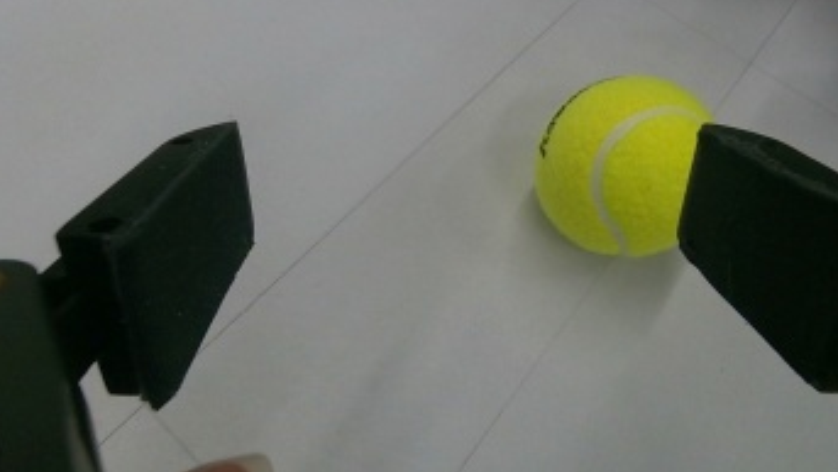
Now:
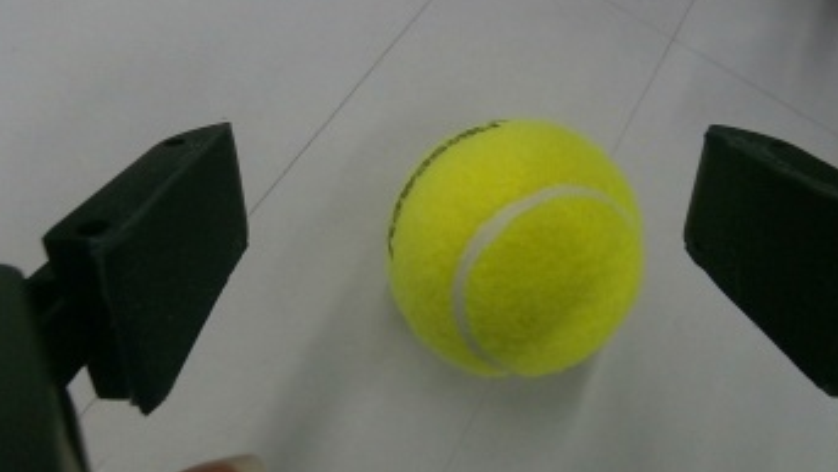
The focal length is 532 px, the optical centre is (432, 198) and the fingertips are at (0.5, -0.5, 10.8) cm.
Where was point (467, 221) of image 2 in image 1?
[609, 121]
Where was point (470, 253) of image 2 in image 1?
[609, 140]
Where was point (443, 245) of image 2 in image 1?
[590, 137]
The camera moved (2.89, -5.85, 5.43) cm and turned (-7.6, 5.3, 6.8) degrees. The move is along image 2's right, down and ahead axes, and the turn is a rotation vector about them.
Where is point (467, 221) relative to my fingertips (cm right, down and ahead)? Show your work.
Same point in image 1: (609, 121)
Lens distortion: small
With the camera's turn undone = (609, 121) rotated by (7.6, -5.3, -6.8) degrees = (546, 32)
Shift in y = 32 - 221 = -189 px
Pixels from centre = 32 - 198 = -166 px
Depth = (focal length * move down - pixels from centre * move ahead) / shift = (532 * (-5.85) - (-166) * 5.43) / (-189) = (-3112.2 - (-901.38)) / (-189) = -2210.82 / (-189) = 11.7 cm
Right of the camera = (x - centre x) * depth / focal length = (467 - 432) * 11.7 / 532 = 0.8 cm
Down from the camera = (y - centre y) * depth / focal length = (221 - 198) * 11.7 / 532 = 0.5 cm
Offset = (right, down, depth) - fingertips = (0.8, 0.5, 11.7) - (0.5, -0.5, 10.8) = (0.3, 1.0, 0.9) cm
Would the fingertips close on that exact spot? maybe
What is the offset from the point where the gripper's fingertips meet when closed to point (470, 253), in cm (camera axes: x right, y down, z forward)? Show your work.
Same point in image 1: (609, 140)
Lens distortion: small
With the camera's turn undone = (609, 140) rotated by (7.6, -5.3, -6.8) degrees = (547, 52)
Shift in y = 52 - 253 = -201 px
Pixels from centre = 52 - 198 = -146 px
Depth = (focal length * move down - pixels from centre * move ahead) / shift = (532 * (-5.85) - (-146) * 5.43) / (-201) = (-3112.2 - (-792.78)) / (-201) = -2319.42 / (-201) = 11.5 cm
Right of the camera = (x - centre x) * depth / focal length = (470 - 432) * 11.5 / 532 = 0.8 cm
Down from the camera = (y - centre y) * depth / focal length = (253 - 198) * 11.5 / 532 = 1.2 cm
Offset = (right, down, depth) - fingertips = (0.8, 1.2, 11.5) - (0.5, -0.5, 10.8) = (0.3, 1.7, 0.7) cm
Would the fingertips close on that exact spot? maybe
